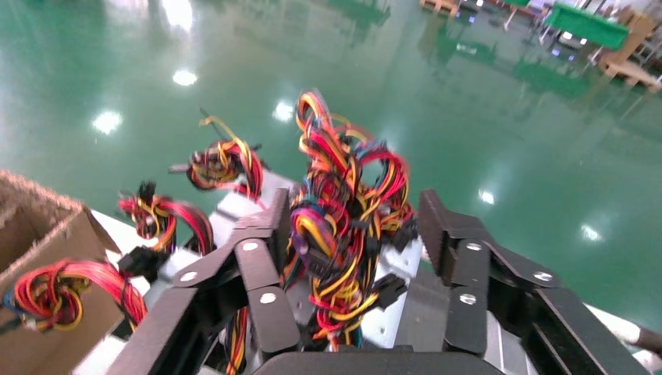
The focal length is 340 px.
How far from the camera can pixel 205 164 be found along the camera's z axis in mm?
396

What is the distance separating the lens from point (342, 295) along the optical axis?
0.232 meters

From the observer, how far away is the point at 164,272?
270 mm

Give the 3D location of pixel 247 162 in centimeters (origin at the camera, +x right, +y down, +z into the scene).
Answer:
(-8.8, -3.0, 35.2)

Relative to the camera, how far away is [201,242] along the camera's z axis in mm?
291

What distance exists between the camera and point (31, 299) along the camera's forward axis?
0.241 m

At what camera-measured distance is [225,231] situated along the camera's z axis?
0.308 m

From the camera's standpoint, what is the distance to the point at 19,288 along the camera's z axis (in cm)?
23.8

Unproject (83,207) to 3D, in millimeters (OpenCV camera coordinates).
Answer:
(-266, 17, 359)

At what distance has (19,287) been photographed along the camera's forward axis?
0.238 m

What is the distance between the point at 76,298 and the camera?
272 mm
